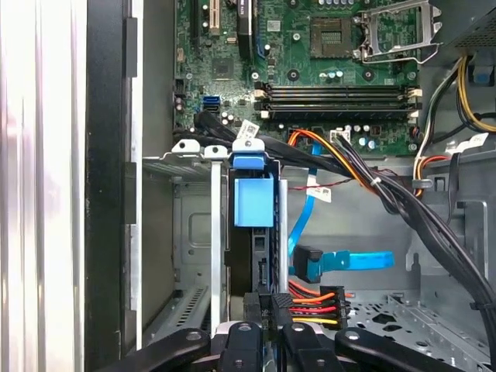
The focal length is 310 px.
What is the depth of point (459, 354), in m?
0.199
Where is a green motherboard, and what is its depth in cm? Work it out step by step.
Position in the image: (291, 58)
Opposite edges: (176, 77), (417, 77)
Apparent span = 417 − 176 = 241 px
Physical span ≈ 24.2 cm
Depth = focal length × physical span ÷ apparent span = 310 × 24.2 ÷ 241 = 31.1 cm
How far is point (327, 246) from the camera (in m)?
0.323
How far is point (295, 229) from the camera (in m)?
0.256
